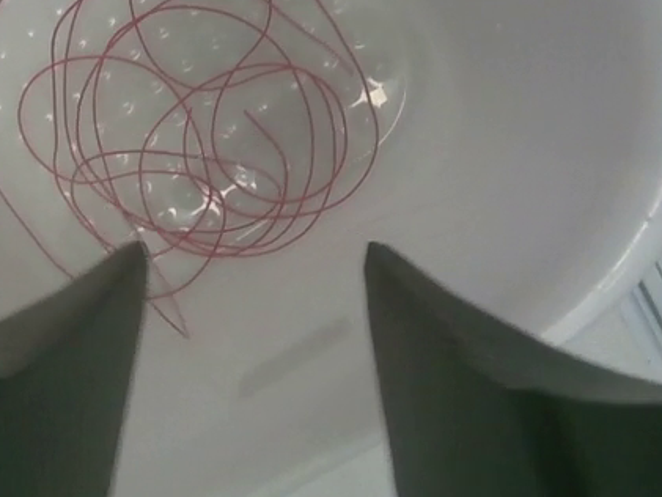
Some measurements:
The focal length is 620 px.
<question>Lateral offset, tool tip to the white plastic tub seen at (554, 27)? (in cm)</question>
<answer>Right by 8.5 centimeters.</answer>
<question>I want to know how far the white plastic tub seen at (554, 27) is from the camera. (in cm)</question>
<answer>17.1 centimeters.</answer>
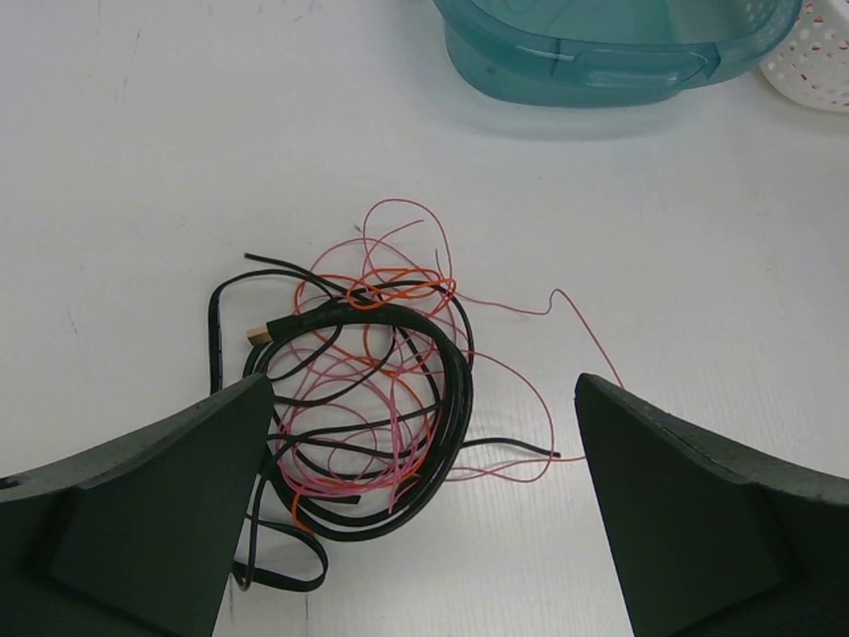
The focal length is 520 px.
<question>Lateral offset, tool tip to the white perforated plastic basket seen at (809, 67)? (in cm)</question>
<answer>Right by 27.6 centimeters.</answer>
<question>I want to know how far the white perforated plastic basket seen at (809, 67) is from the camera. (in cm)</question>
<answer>37.0 centimeters.</answer>
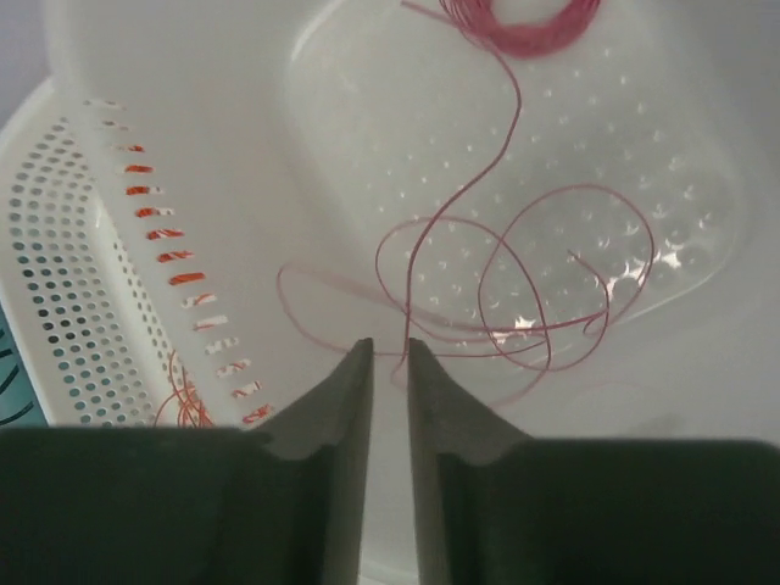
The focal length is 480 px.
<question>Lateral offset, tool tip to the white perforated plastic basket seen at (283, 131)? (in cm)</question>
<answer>Left by 7.3 centimeters.</answer>
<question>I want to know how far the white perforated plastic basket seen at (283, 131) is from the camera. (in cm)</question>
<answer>32.5 centimeters.</answer>
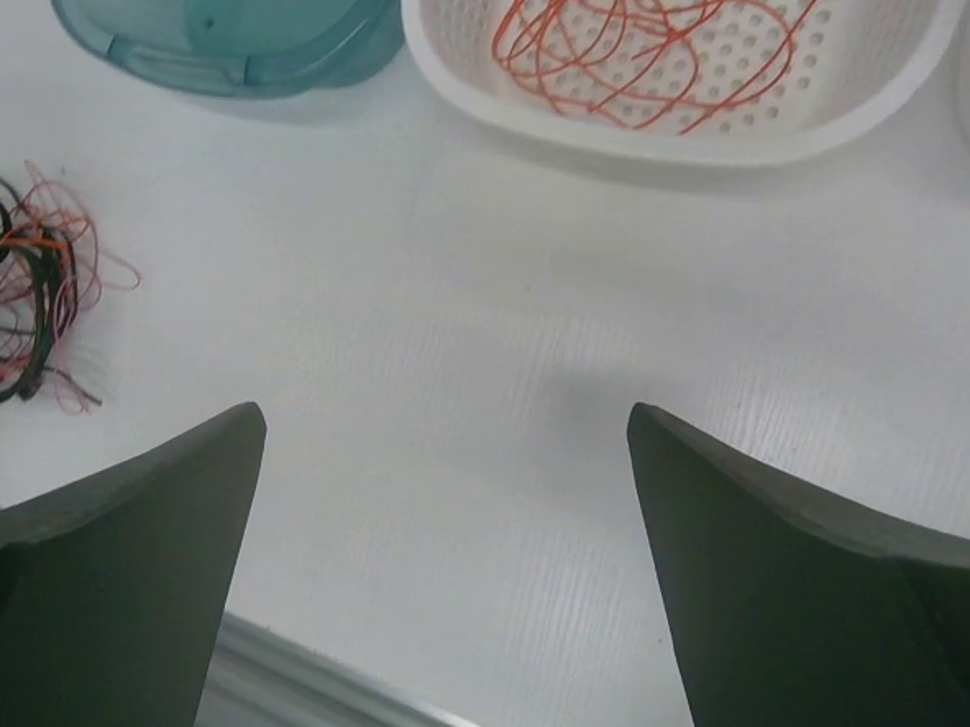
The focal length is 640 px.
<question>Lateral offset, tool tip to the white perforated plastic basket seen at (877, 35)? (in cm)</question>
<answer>Right by 20.6 centimeters.</answer>
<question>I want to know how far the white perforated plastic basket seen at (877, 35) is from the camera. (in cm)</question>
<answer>30.2 centimeters.</answer>
